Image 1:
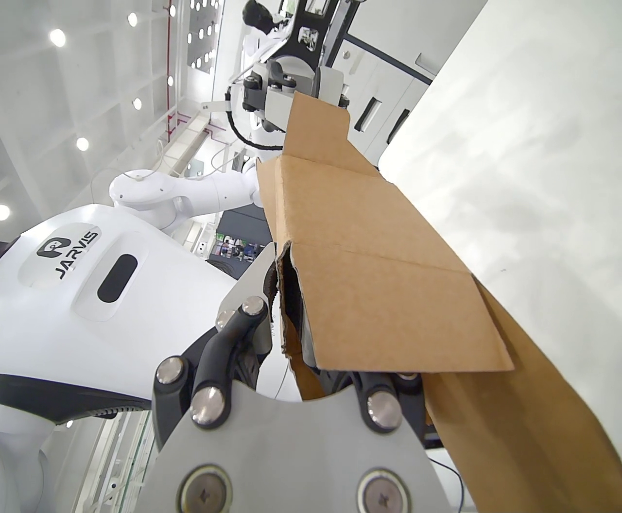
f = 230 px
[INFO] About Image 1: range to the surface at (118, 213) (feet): 1
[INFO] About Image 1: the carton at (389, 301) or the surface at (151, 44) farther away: surface at (151, 44)
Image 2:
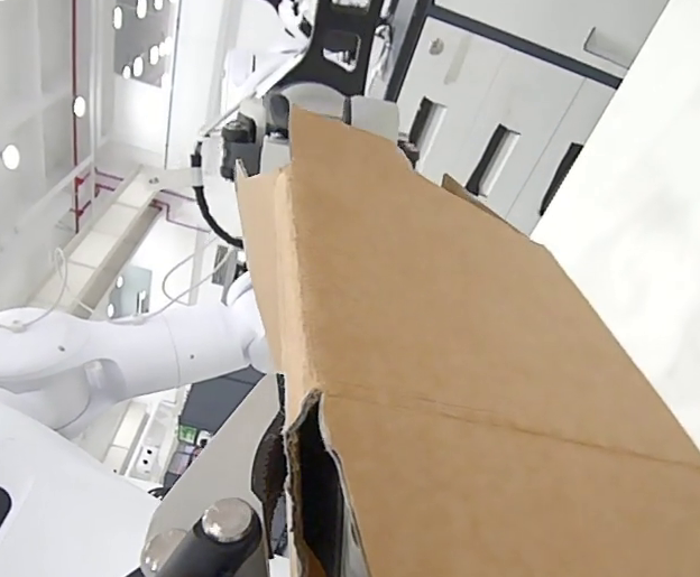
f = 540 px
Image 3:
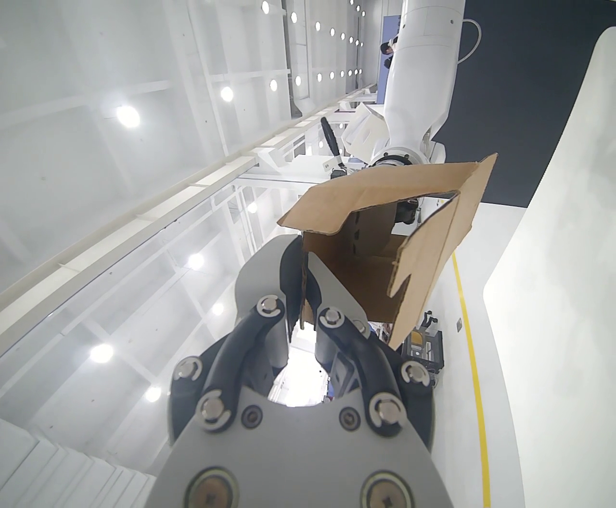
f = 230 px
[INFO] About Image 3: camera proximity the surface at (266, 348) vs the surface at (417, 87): surface at (266, 348)
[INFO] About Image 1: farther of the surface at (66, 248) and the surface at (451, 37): surface at (451, 37)
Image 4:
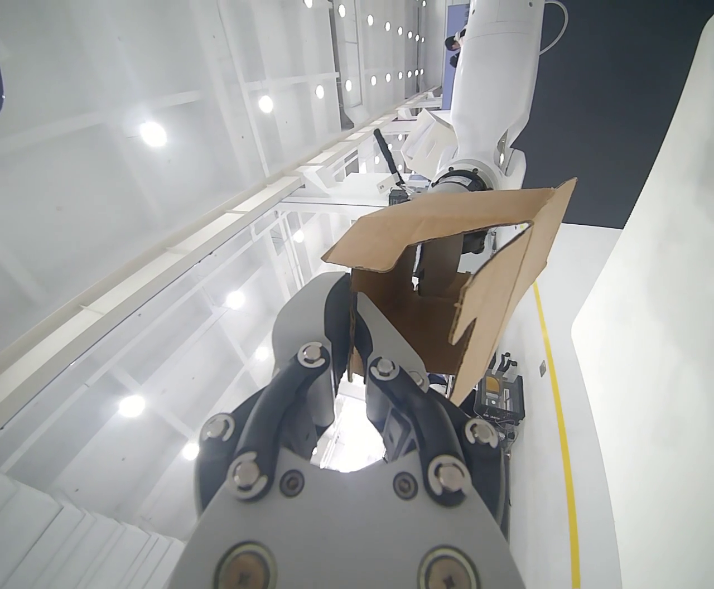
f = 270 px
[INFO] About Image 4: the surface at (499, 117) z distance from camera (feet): 1
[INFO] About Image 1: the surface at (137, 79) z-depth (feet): 14
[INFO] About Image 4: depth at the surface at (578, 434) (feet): 5
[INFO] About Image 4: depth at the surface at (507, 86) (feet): 1
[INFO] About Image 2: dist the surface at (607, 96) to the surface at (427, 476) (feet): 3
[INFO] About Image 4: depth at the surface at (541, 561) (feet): 5
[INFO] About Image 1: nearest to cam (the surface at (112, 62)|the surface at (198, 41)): surface at (112, 62)
